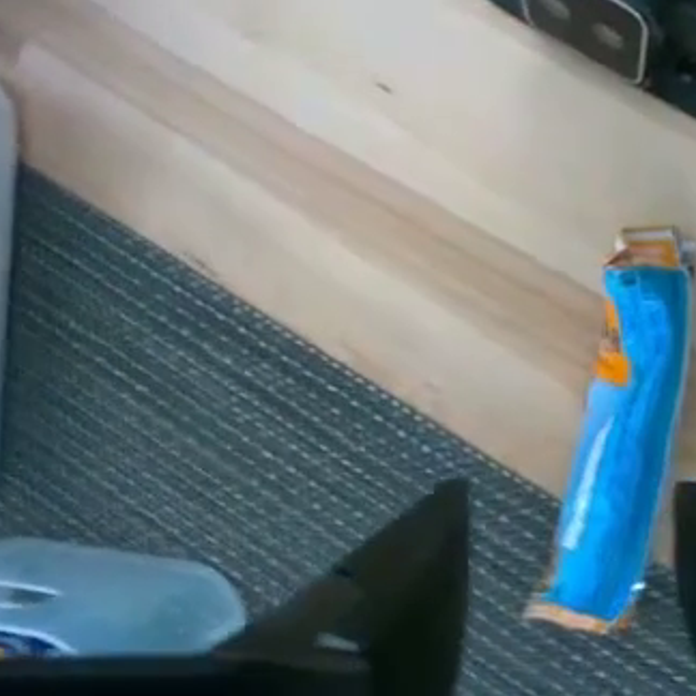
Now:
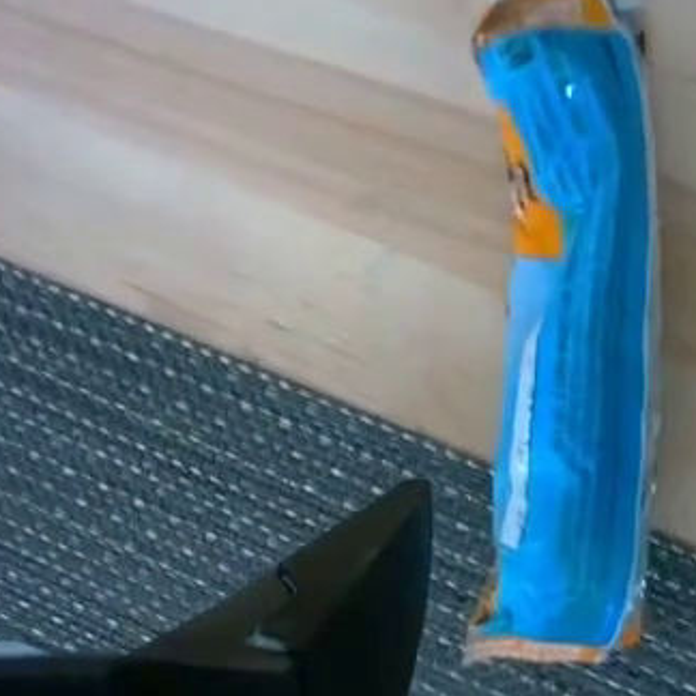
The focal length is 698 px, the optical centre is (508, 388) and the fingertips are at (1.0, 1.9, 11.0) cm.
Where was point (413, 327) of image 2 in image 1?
[521, 405]
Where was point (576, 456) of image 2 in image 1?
[619, 503]
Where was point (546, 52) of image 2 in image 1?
[641, 281]
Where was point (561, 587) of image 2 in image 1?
[595, 581]
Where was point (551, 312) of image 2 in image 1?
[617, 419]
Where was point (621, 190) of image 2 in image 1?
[670, 361]
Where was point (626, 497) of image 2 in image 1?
[642, 532]
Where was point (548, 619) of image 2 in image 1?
[583, 598]
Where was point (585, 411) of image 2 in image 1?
[629, 479]
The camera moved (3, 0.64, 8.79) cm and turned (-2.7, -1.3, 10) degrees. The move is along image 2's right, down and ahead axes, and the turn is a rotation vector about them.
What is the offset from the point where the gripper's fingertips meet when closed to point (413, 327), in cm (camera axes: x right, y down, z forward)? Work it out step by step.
Same point in image 1: (521, 405)
Lens distortion: small
Without the rotation = (521, 405) rotated by (2.7, 1.3, -10) degrees = (537, 368)
Parallax in x = 537 - 413 = 124 px
Pixels from centre = 537 - 508 = 29 px
Depth = (focal length · move right - pixels from centre · move ahead) / parallax = (698 · 3 - 29 · 8.79) / 124 = (2094 - 254.91) / 124 = 1839.09 / 124 = 14.8 cm
Right of the camera = (x - centre x) · depth / focal length = (413 - 508) · 14.8 / 698 = -2.0 cm
Down from the camera = (y - centre y) · depth / focal length = (327 - 388) · 14.8 / 698 = -1.3 cm
From the fingertips = (right, down, depth) - fingertips = (-2.0, -1.3, 14.8) - (1.0, 1.9, 11.0) = (-3.0, -3.2, 3.8) cm
Between the fingers? no
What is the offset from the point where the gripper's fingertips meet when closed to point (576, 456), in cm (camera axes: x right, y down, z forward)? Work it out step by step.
Same point in image 1: (619, 503)
Lens distortion: small
Without the rotation = (619, 503) rotated by (2.7, 1.3, -10) degrees = (650, 448)
Parallax in x = 650 - 576 = 74 px
Pixels from centre = 650 - 508 = 142 px
Depth = (focal length · move right - pixels from centre · move ahead) / parallax = (698 · 3 - 142 · 8.79) / 74 = (2094 - 1248.18) / 74 = 845.82 / 74 = 11.4 cm
Right of the camera = (x - centre x) · depth / focal length = (576 - 508) · 11.4 / 698 = 1.1 cm
Down from the camera = (y - centre y) · depth / focal length = (456 - 388) · 11.4 / 698 = 1.1 cm
From the fingertips = (right, down, depth) - fingertips = (1.1, 1.1, 11.4) - (1.0, 1.9, 11.0) = (0.1, -0.8, 0.4) cm
Between the fingers? maybe
